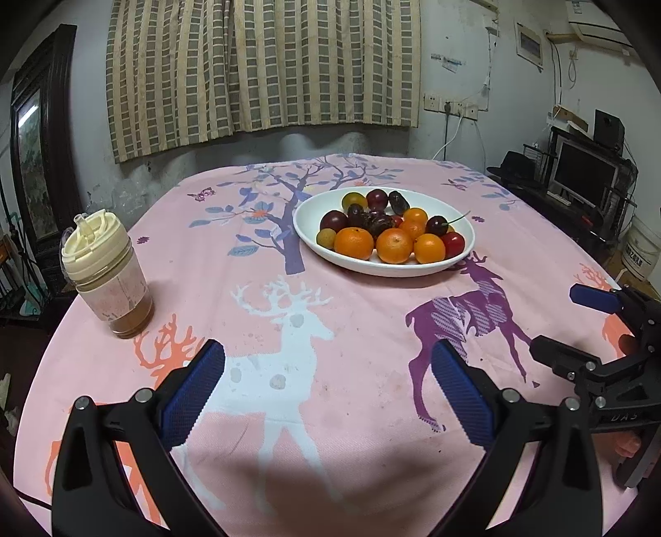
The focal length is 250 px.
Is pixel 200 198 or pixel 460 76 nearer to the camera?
pixel 200 198

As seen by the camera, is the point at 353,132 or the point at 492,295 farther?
the point at 353,132

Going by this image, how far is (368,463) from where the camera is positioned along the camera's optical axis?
133mm

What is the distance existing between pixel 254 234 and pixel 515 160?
132.5 centimetres

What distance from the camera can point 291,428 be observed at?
0.510ft

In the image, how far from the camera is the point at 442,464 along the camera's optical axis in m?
0.124

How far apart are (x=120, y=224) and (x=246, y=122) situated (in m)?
0.814

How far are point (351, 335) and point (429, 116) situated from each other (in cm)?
123.6

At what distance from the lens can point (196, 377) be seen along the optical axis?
80 mm

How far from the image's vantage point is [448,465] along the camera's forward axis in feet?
0.401

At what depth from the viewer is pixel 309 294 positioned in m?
0.266

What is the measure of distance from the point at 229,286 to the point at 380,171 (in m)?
0.512

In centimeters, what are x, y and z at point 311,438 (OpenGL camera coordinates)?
(-1.1, -11.5, -14.9)

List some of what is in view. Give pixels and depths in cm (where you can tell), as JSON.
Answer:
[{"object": "pink deer-print tablecloth", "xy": [298, 331], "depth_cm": 22.8}, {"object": "yellow-green fruit", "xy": [354, 200]}, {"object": "red cherry tomato", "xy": [452, 242], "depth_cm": 27.4}, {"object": "white oval plate", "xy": [309, 206], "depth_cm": 38.8}]

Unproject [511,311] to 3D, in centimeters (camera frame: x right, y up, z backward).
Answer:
(20.9, -4.5, -23.2)

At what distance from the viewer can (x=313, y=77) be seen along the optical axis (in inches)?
31.11

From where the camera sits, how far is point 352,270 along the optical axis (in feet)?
0.955
